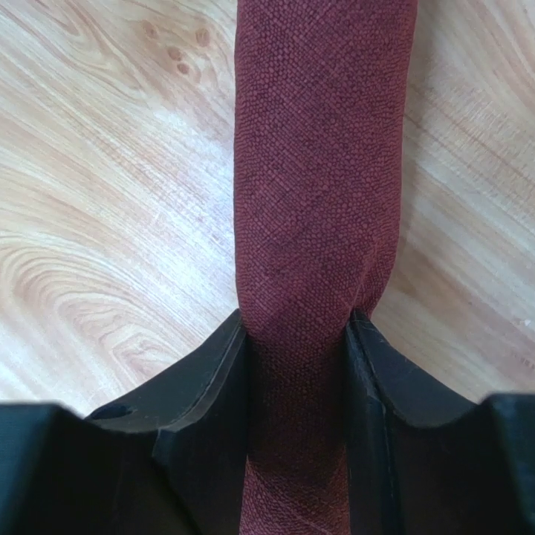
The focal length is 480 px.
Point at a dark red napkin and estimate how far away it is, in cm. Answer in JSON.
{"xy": [322, 50], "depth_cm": 11.6}
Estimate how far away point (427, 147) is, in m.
0.14
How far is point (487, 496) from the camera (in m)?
0.04
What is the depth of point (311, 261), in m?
0.12
